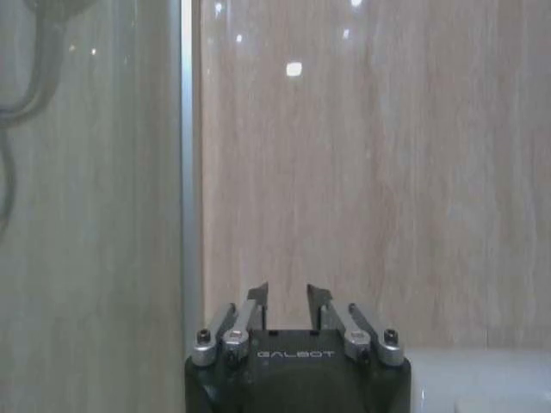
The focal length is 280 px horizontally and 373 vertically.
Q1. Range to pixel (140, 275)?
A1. 0.555m

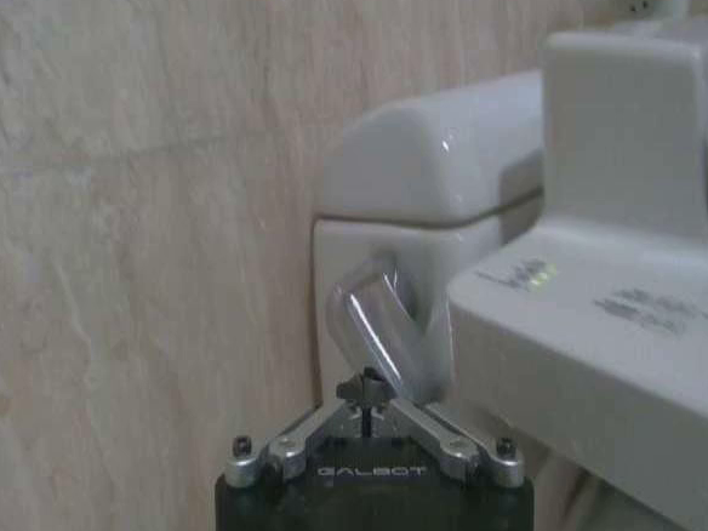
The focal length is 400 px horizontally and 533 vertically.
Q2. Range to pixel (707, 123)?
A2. 0.164m

